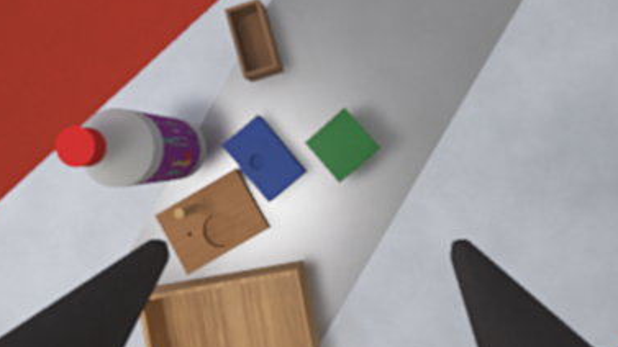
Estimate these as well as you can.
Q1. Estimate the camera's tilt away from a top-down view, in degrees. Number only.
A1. 10

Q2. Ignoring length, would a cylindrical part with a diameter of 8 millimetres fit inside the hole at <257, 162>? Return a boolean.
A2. True

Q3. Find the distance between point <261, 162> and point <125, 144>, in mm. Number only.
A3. 134

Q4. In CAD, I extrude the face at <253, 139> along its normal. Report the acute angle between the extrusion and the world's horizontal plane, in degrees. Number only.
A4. 90

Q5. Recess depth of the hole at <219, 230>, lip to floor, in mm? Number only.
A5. 8

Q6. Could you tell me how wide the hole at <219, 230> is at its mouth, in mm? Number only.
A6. 36

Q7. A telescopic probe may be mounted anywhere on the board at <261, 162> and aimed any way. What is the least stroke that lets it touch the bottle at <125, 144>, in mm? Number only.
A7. 23

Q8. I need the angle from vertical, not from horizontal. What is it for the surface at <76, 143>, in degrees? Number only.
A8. 90

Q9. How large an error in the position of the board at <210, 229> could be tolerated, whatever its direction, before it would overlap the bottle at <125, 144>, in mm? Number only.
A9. 18

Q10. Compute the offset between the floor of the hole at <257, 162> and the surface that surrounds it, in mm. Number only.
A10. 7

